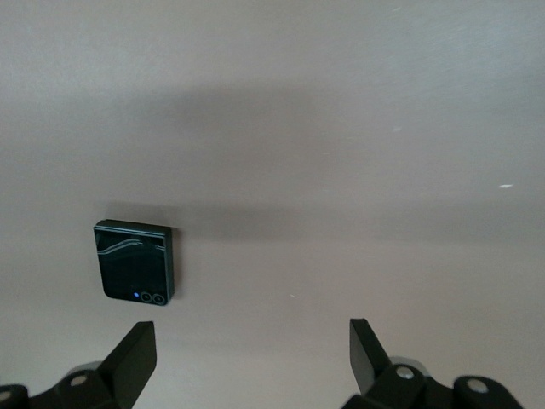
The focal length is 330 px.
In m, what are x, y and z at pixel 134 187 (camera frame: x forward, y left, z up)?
(0.304, 0.129, 0.017)

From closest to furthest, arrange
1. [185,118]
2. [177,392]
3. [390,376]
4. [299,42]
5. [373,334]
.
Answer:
[390,376], [373,334], [299,42], [185,118], [177,392]

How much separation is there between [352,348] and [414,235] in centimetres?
16.9

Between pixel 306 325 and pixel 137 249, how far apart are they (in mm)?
182

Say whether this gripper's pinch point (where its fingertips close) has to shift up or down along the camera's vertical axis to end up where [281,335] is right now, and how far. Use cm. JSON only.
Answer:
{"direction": "down", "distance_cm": 7.6}

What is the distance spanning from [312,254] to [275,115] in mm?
128

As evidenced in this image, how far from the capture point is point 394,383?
0.325ft

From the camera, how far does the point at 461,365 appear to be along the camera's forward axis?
32.8cm

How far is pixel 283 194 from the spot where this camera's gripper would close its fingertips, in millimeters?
143

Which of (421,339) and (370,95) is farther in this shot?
(421,339)

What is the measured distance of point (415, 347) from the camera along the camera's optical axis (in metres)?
0.327

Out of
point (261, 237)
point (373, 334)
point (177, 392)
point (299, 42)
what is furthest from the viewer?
point (177, 392)

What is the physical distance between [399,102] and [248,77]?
0.118 m

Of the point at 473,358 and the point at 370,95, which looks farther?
the point at 473,358

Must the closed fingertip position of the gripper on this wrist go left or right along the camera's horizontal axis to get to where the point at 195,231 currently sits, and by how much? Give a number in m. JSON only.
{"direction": "left", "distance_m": 0.064}

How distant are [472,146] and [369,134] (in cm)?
7.9

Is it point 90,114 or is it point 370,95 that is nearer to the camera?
point 370,95

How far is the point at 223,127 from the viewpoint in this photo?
27.3cm

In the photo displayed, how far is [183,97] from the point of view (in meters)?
0.268

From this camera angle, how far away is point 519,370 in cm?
32.0

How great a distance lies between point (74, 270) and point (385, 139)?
336mm

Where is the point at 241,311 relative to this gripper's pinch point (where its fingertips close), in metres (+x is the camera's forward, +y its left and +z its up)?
(0.175, 0.023, -0.049)

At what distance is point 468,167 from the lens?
0.848ft

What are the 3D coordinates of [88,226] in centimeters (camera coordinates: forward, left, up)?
(32.6, 18.5, -2.0)

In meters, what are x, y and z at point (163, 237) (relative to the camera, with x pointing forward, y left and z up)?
(0.301, 0.102, -0.029)

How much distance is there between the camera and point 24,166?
0.310 m

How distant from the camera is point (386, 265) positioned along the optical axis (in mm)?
299
